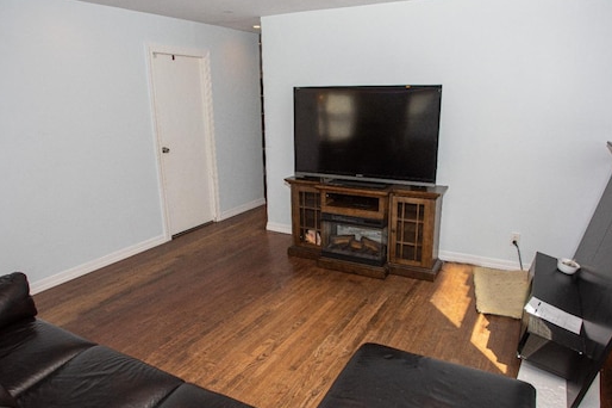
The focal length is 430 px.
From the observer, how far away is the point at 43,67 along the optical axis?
3.42 m

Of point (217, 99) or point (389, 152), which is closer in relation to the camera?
point (389, 152)

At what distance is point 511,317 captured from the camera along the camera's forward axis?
304cm

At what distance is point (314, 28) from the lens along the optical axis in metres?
4.23

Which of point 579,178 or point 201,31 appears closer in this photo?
point 579,178

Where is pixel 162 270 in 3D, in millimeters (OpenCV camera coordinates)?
(-1352, 623, 3968)

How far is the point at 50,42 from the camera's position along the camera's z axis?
3452 millimetres

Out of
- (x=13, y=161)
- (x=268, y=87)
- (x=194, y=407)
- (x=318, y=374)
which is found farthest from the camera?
(x=268, y=87)

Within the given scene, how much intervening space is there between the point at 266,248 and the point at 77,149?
200 cm

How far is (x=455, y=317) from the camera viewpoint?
3062 mm

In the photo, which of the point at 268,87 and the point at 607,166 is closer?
the point at 607,166

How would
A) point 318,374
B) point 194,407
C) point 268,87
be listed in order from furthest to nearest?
1. point 268,87
2. point 318,374
3. point 194,407

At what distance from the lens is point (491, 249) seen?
3928 mm

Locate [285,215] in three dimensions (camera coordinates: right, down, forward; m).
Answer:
(-0.24, 0.13, 4.92)

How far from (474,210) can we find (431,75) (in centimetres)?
125

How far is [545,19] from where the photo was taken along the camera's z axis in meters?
3.39

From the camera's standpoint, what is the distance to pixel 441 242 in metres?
4.14

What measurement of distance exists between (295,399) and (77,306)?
206 centimetres

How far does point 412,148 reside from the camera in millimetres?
3685

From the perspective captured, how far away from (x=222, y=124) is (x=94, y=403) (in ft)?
13.6

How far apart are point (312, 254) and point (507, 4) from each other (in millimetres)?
2632

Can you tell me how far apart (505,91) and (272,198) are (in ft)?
8.41

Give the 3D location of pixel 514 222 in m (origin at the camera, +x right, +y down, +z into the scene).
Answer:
(1.80, 0.16, 3.78)
